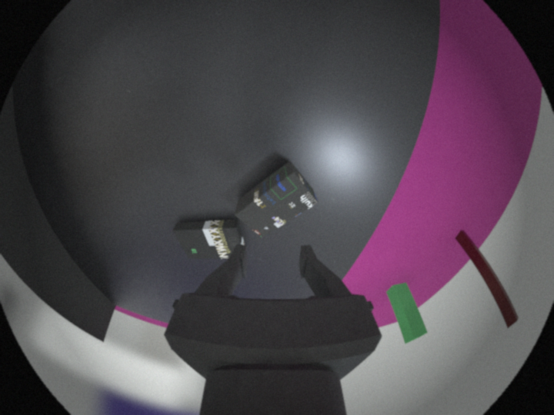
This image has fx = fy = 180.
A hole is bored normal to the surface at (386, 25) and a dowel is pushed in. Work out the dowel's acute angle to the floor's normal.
0°
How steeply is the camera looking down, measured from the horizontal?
54°
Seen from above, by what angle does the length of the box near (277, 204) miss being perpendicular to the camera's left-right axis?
55°
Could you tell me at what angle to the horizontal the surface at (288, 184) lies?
0°
